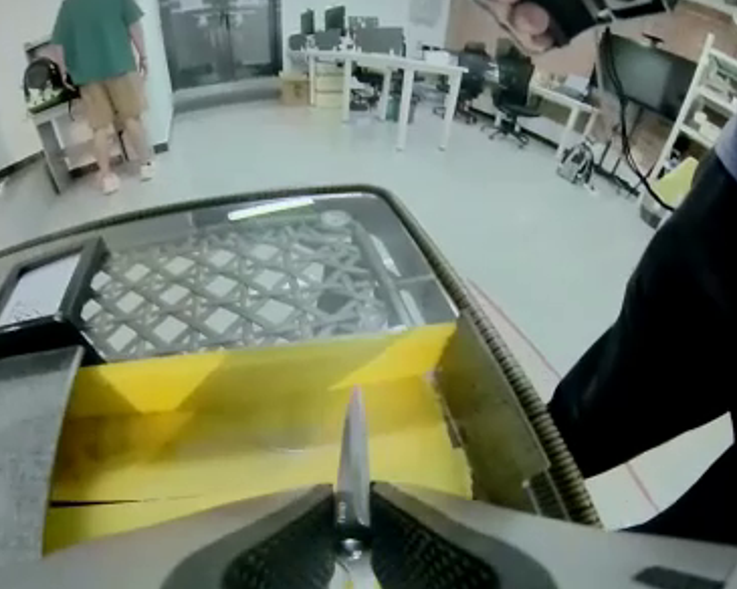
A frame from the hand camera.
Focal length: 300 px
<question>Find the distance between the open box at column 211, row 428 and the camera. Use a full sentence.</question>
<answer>Along the camera's viewing axis, the open box at column 211, row 428 is 137 mm out.</answer>
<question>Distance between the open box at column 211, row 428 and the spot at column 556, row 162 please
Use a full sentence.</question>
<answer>A string stretched from the open box at column 211, row 428 to the spot at column 556, row 162 would measure 4071 mm.</answer>
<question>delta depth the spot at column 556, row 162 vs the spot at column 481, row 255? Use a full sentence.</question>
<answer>The additional distance from the camera to the spot at column 556, row 162, beyond the spot at column 481, row 255, is 1603 mm.</answer>
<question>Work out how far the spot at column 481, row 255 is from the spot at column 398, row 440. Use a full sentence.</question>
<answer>distance from the spot at column 481, row 255 to the spot at column 398, row 440 is roughly 1525 mm</answer>
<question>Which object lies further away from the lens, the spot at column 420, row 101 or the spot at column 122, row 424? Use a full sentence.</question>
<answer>Of the spot at column 420, row 101 and the spot at column 122, row 424, the one sitting further away is the spot at column 420, row 101.</answer>
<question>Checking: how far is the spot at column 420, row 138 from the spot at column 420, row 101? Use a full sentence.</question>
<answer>Going straight from the spot at column 420, row 138 to the spot at column 420, row 101 covers 1853 mm.</answer>
